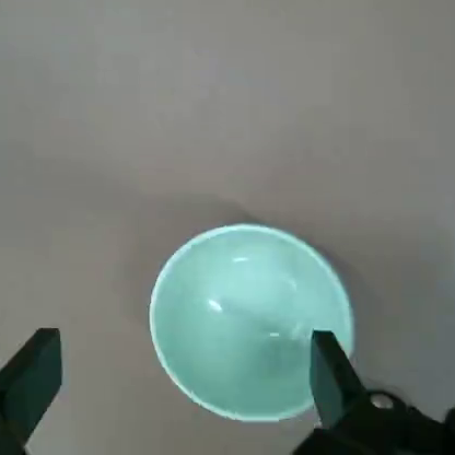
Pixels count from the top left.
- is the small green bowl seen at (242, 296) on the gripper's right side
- yes
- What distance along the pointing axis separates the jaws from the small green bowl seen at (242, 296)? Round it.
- I'd say 0.15 m.
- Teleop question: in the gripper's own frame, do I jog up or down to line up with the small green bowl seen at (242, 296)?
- You'd move down.
